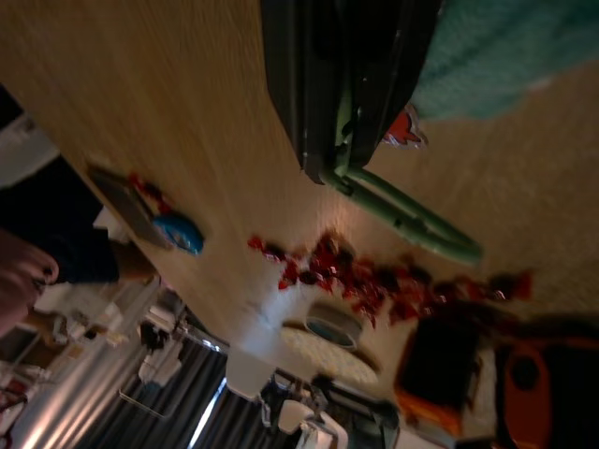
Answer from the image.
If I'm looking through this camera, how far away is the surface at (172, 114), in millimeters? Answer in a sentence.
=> That's 287 millimetres.
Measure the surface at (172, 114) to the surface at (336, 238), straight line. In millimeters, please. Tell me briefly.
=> Looks like 163 millimetres.
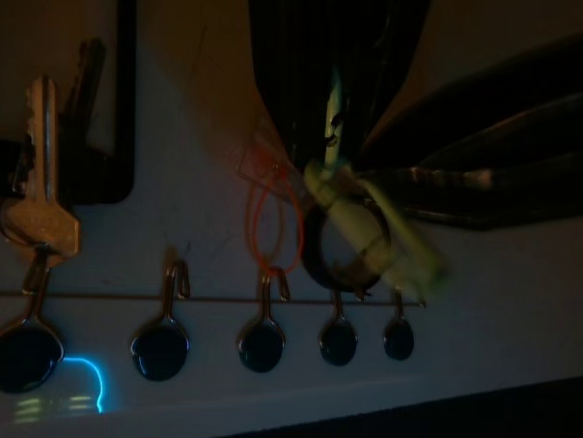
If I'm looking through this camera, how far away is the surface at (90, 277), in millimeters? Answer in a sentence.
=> That's 118 millimetres.
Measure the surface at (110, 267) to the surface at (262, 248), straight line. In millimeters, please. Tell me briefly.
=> Looks like 55 millimetres.
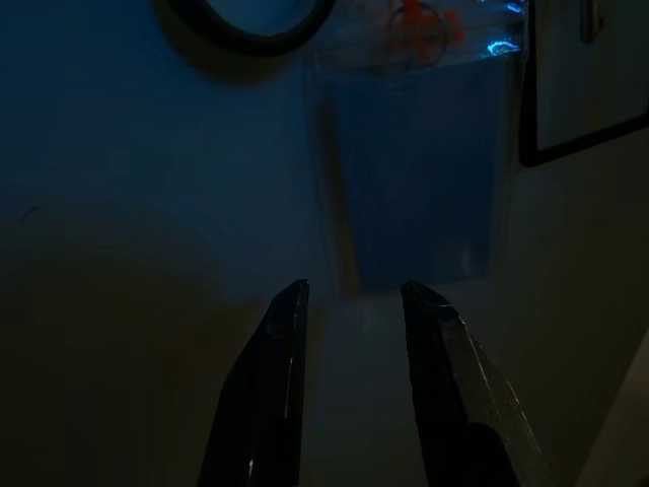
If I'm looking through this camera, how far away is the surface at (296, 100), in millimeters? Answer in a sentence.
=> That's 104 millimetres.
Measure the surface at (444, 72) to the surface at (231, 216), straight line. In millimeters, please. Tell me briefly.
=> Looks like 70 millimetres.
